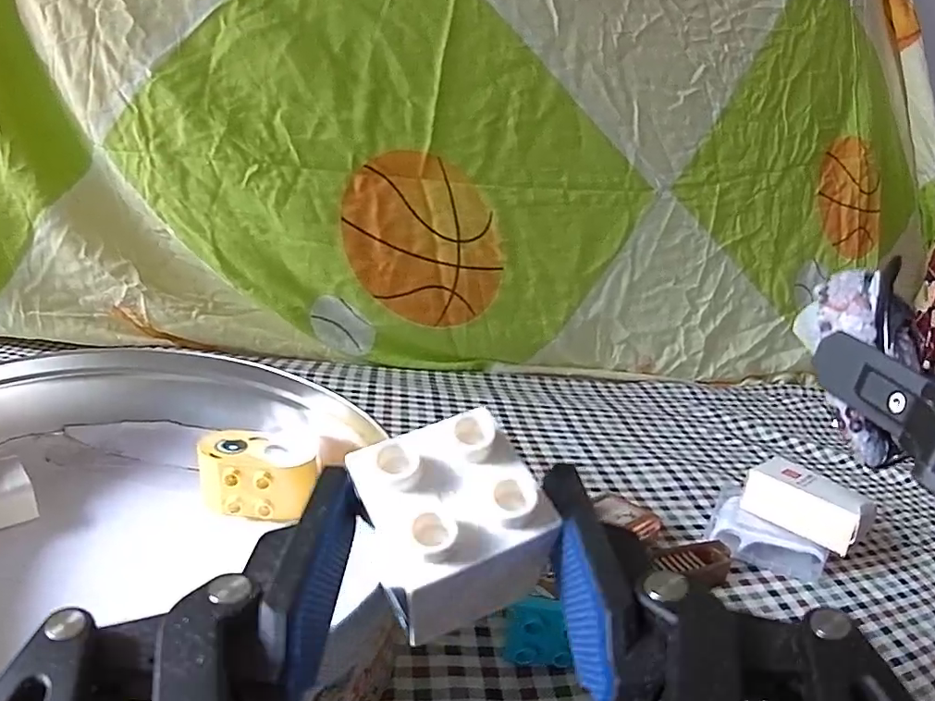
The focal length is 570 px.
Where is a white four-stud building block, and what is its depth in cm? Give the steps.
Pixel: (465, 524)
Endpoints: (381, 551), (538, 486)
Size in pixels = sqrt((538 - 381)^2 + (551 - 486)^2) = 170 px
Actual size: about 3.0 cm
Depth = focal length * actual size / size in pixels = 570 * 3.0 / 170 = 10.1 cm
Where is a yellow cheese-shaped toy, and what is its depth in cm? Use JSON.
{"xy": [255, 474], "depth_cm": 25.9}
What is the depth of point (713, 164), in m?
0.544
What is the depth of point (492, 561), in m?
0.093
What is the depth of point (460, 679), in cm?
19.0
